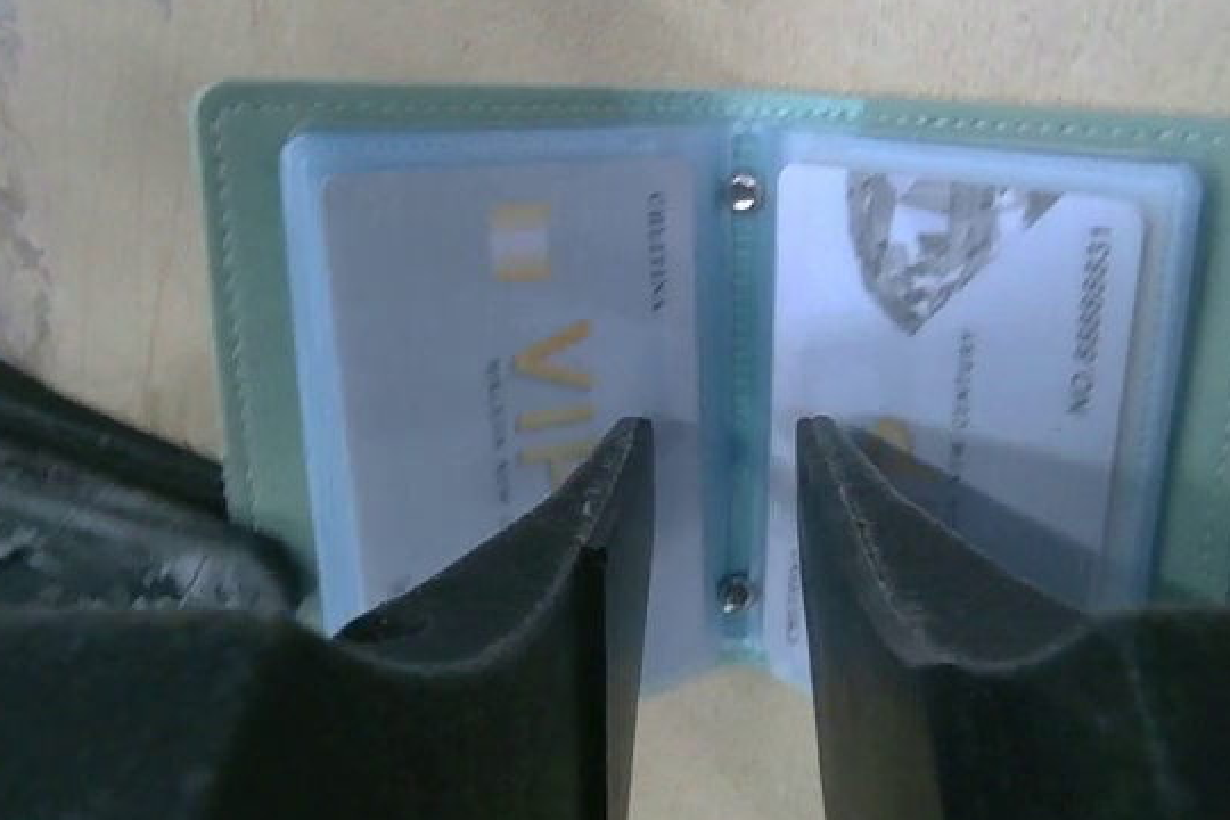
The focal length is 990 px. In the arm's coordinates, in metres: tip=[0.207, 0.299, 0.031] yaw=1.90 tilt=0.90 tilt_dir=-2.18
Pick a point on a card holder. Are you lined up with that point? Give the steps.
Card holder: at (329, 158)
Where the gripper would land if lowered straight down: (777, 414)
Error right in the image ≈ -0.029 m
Error up in the image ≈ 0.042 m
Image right, in the arm's axes = (cos(yaw), sin(yaw)) = (cos(1.90), sin(1.90)) = (-0.323, 0.946)
Image up, in the arm's axes = (-sin(yaw), cos(yaw)) = (-0.946, -0.323)
Move = error right * image right + error up * image up = -0.029 * (-0.323, 0.946) + 0.042 * (-0.946, -0.323) = (-0.030, -0.041) m
Target = tip + move = (0.207, 0.299) + (-0.030, -0.041) = (0.177, 0.258) m
Distance to move = sqrt((-0.030)^2 + (-0.041)^2) = 0.051 m
Lined up (within 0.02 m)? 0.051 >= 0.02, so no
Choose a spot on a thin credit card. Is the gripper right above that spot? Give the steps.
Thin credit card: at (953, 283)
Where the gripper would land if lowered straight down: (777, 414)
Error right in the image ≈ 0.031 m
Error up in the image ≈ 0.025 m
Image right, in the arm's axes = (cos(yaw), sin(yaw)) = (cos(1.90), sin(1.90)) = (-0.323, 0.946)
Image up, in the arm's axes = (-sin(yaw), cos(yaw)) = (-0.946, -0.323)
Move = error right * image right + error up * image up = 0.031 * (-0.323, 0.946) + 0.025 * (-0.946, -0.323) = (-0.034, 0.021) m
Target = tip + move = (0.207, 0.299) + (-0.034, 0.021) = (0.173, 0.320) m
Distance to move = sqrt((-0.034)^2 + 0.021^2) = 0.040 m
Lined up (within 0.02 m)? 0.040 >= 0.02, so no
